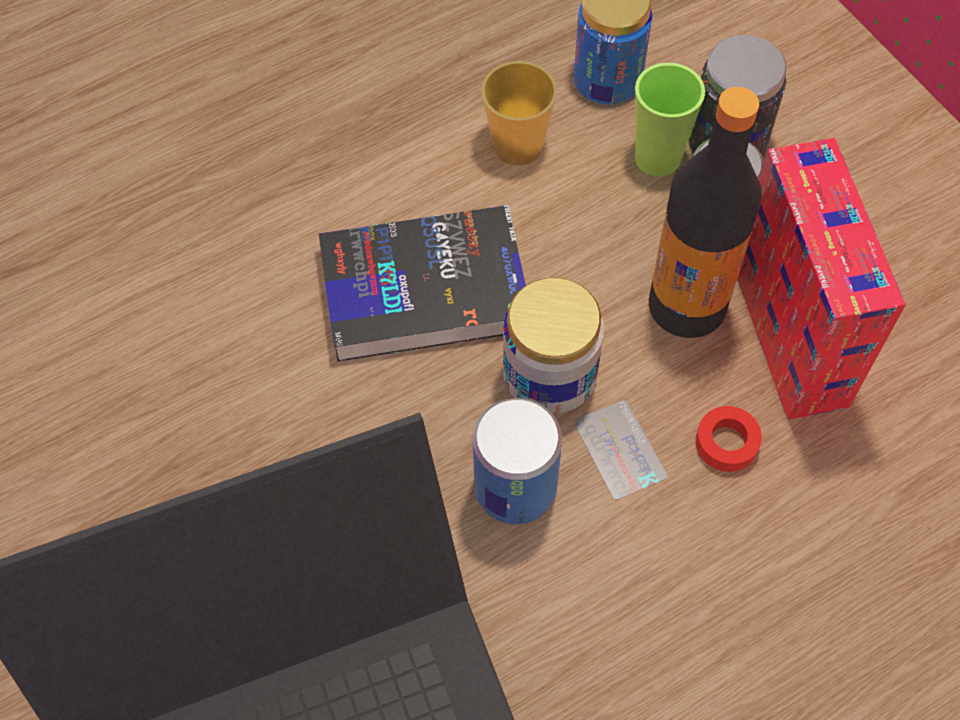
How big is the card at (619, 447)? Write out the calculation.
True size ≈ 8.3 cm
Endpoints: (600, 410), (641, 488)
Size in pixels = √((641 - 600)² + (488 - 410)²) = 88 px
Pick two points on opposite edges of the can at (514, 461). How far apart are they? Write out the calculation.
True size ≈ 7.0 cm
Endpoints: (473, 461), (559, 461)
Size in pixels = 559 - 473 = 86 px
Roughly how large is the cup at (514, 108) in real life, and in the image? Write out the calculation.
True size ≈ 9.9 cm
Endpoints: (502, 159), (526, 62)
Size in pixels = √((526 - 502)² + (159 - 62)²) = 100 px
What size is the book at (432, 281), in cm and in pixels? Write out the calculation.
True size ≈ 18.6 cm
Endpoints: (327, 297), (521, 268)
Size in pixels = √((521 - 327)² + (297 - 268)²) = 196 px
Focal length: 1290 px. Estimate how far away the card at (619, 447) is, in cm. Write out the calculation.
Depth = focal length · true size / size in pixels = 1290 · 8.3 / 88 = 121.7 cm
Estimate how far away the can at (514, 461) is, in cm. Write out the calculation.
Depth = focal length · true size / size in pixels = 1290 · 7.0 / 86 = 105.0 cm
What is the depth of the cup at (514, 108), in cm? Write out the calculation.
Depth = focal length · true size / size in pixels = 1290 · 9.9 / 100 = 127.7 cm
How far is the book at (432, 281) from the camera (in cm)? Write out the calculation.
Depth = focal length · true size / size in pixels = 1290 · 18.6 / 196 = 122.4 cm
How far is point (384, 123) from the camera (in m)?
2.511
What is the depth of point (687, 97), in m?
1.265
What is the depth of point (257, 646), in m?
1.042
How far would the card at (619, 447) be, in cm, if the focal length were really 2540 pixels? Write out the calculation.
Depth = focal length · true size / size in pixels = 2540 · 8.3 / 88 = 239.6 cm
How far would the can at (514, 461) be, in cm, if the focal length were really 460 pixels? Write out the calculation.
Depth = focal length · true size / size in pixels = 460 · 7.0 / 86 = 37.4 cm
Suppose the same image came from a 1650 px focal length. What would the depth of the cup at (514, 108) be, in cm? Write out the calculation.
Depth = focal length · true size / size in pixels = 1650 · 9.9 / 100 = 163.3 cm
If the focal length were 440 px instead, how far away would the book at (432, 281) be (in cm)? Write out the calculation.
Depth = focal length · true size / size in pixels = 440 · 18.6 / 196 = 41.8 cm
